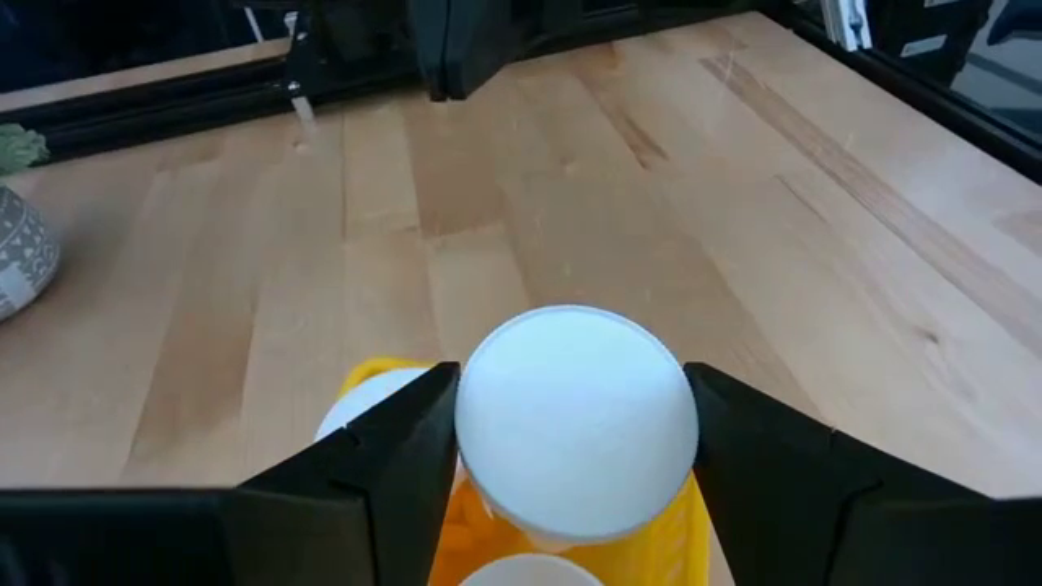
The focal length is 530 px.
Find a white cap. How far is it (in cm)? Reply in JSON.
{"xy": [577, 417], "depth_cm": 8.6}
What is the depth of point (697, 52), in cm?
42.1
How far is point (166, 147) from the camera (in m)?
0.407
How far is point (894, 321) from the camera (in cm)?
22.6
